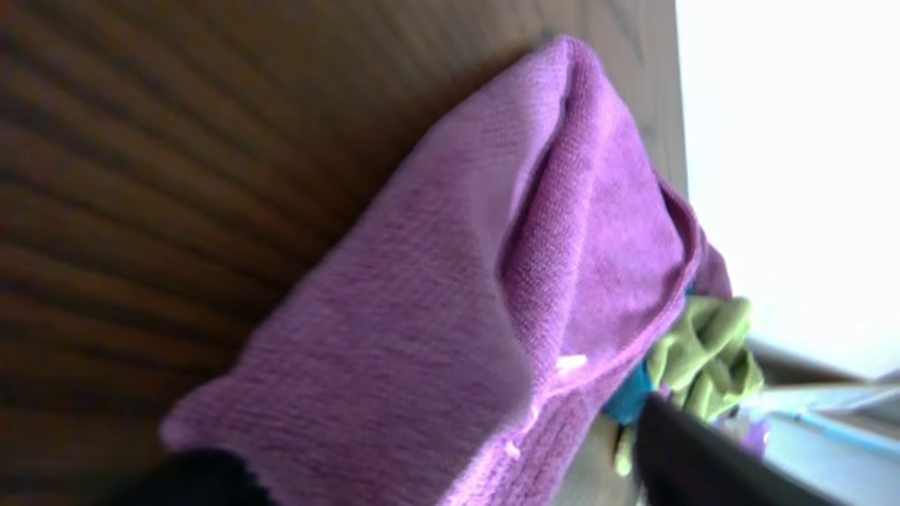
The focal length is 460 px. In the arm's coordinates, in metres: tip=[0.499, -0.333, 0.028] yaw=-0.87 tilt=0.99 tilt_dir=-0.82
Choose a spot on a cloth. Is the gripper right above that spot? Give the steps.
Cloth: at (429, 371)
Where the gripper would land: (449, 415)
Gap right in the picture ~ -0.005 m
Gap up in the picture ~ 0.014 m
Picture right, in the arm's axes = (cos(yaw), sin(yaw)) = (cos(-0.87), sin(-0.87)) = (0.645, -0.764)
Picture up, in the arm's axes = (-sin(yaw), cos(yaw)) = (0.764, 0.645)
Move = gap right * picture right + gap up * picture up = -0.005 * (0.645, -0.764) + 0.014 * (0.764, 0.645) = (0.007, 0.013) m
Goal = tip + move = (0.499, -0.333) + (0.007, 0.013) = (0.506, -0.320) m
Length of the move = sqrt(0.007**2 + 0.013**2) = 0.015 m
Lined up (within 0.02 m)? 0.015 < 0.02, so yes
